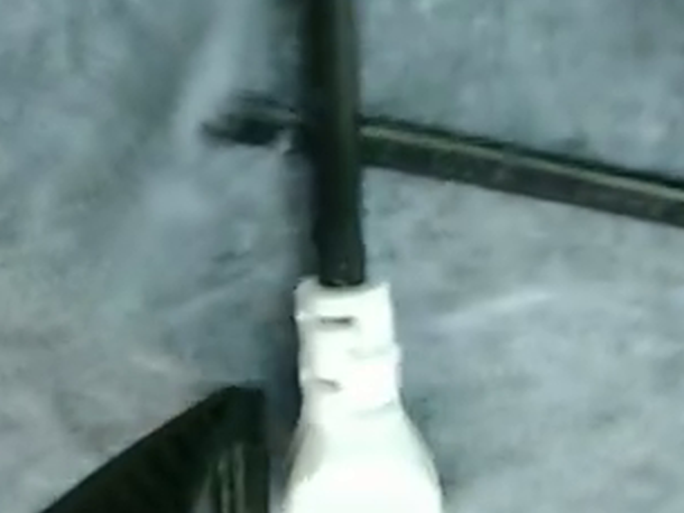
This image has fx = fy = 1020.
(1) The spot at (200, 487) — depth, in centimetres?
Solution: approximately 11.3cm
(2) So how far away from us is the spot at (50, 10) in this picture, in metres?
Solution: approximately 0.122m
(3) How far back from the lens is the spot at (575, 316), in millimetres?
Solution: approximately 143mm
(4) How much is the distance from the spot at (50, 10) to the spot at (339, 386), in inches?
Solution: approximately 2.3in
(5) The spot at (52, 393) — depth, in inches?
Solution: approximately 5.7in
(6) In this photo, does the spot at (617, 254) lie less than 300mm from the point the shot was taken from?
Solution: yep
